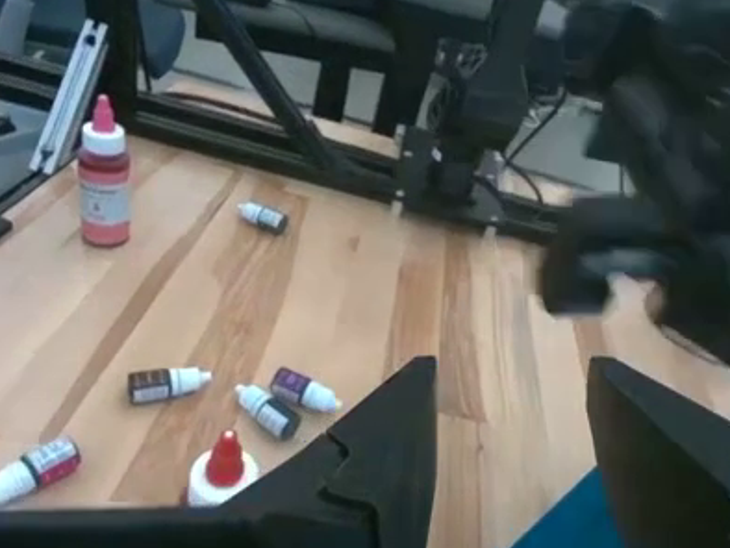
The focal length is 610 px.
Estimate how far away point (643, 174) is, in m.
0.306
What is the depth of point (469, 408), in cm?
45.5
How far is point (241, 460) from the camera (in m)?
0.247
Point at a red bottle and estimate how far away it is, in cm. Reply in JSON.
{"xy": [106, 145], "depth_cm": 43.5}
